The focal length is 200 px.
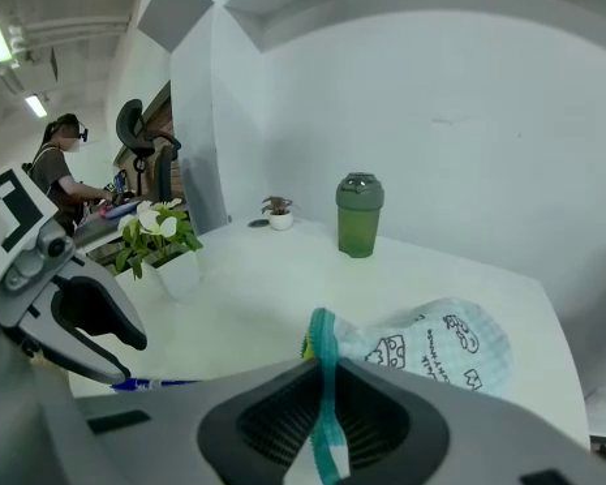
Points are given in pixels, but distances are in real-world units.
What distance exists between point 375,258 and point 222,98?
0.645m

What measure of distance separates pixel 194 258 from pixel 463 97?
614mm

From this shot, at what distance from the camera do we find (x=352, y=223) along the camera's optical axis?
1.148 feet

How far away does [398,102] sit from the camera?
391mm

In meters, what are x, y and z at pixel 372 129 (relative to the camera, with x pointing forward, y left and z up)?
(0.458, -0.169, 0.297)

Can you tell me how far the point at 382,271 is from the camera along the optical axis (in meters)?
0.324

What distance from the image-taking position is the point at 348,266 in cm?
34.6

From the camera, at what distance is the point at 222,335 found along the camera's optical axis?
226mm

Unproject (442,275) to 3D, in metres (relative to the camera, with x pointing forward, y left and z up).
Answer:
(0.295, -0.249, -0.056)

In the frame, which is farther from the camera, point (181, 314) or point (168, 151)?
point (168, 151)

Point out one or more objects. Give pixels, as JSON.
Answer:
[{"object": "pen", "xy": [155, 386]}, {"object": "pouch", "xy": [442, 342]}]

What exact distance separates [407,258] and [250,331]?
313 mm

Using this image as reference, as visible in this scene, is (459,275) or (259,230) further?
(259,230)

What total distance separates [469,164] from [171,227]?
57.5 cm

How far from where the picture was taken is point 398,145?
43.2 centimetres

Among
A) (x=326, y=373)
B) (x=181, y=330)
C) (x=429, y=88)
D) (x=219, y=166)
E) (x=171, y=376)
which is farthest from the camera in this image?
(x=219, y=166)

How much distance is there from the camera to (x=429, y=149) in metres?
0.386

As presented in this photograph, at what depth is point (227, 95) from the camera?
0.544 m
